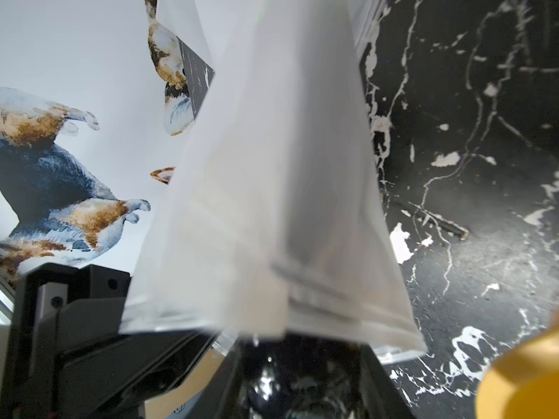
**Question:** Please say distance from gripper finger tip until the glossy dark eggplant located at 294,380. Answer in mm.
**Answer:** 23

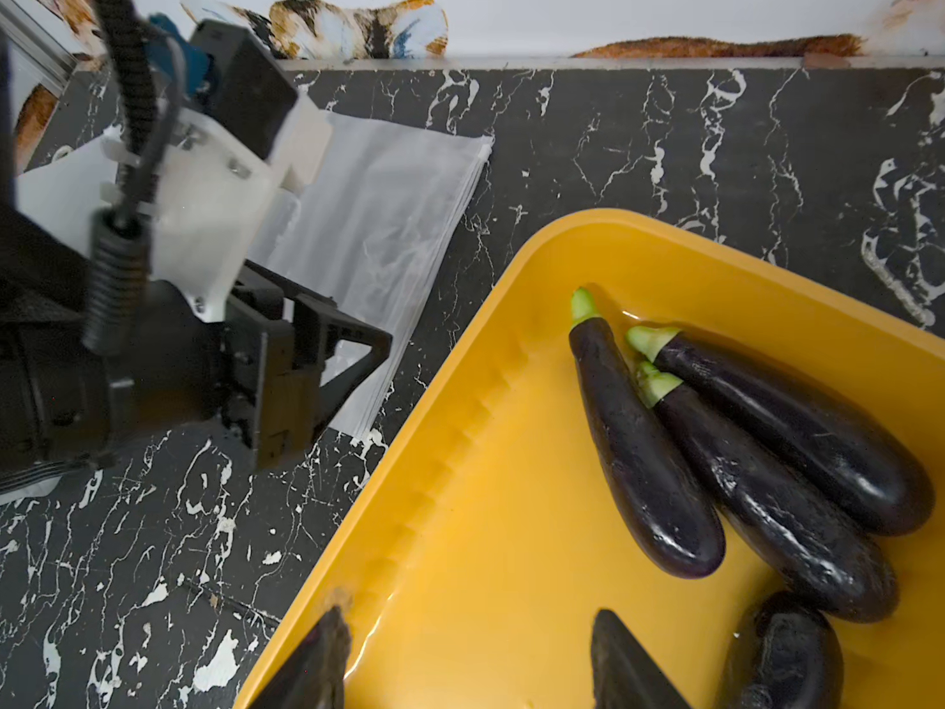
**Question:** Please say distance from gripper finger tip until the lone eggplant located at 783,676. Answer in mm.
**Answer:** 185

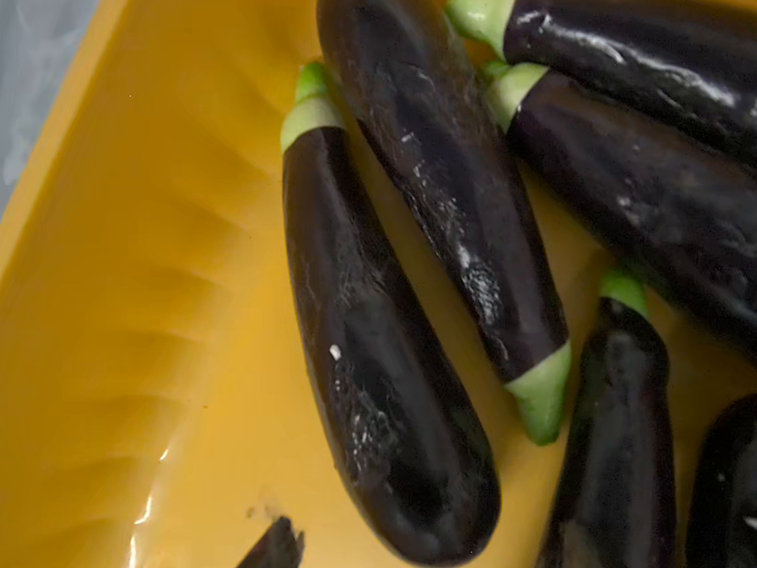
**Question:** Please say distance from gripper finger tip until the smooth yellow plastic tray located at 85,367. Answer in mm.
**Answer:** 112

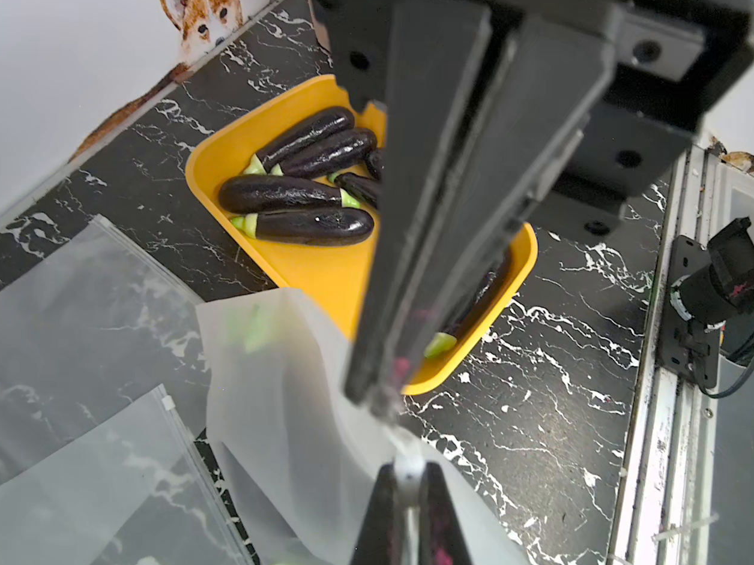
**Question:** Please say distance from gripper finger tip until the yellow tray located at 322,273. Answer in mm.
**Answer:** 379

